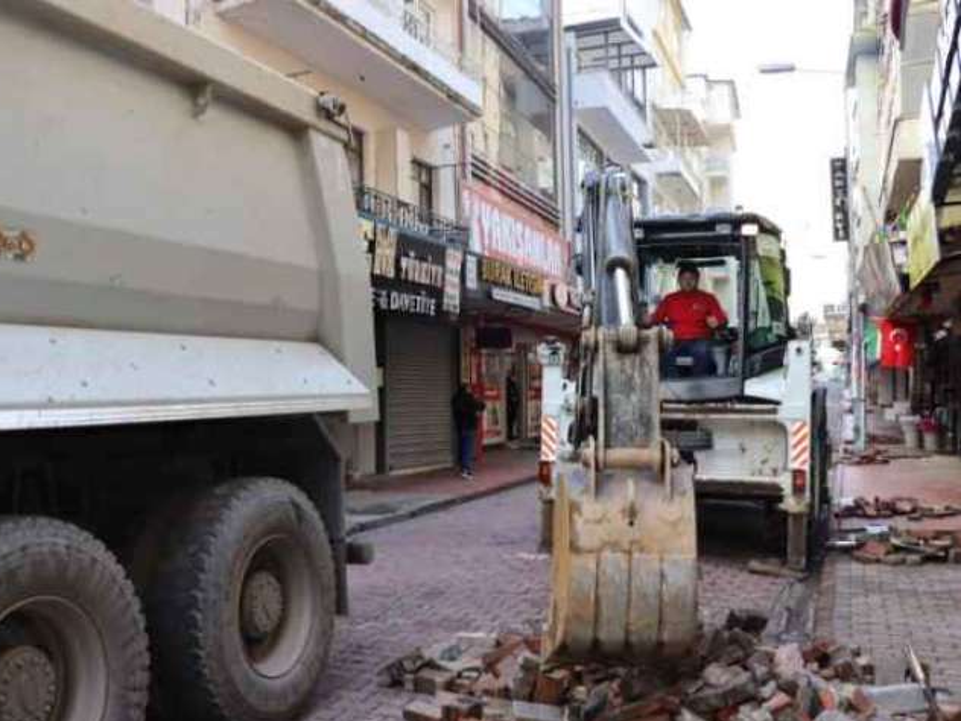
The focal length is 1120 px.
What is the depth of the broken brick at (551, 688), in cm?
501.6
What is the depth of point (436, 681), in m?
5.797
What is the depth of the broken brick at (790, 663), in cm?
509.4
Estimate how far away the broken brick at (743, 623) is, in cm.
628.9
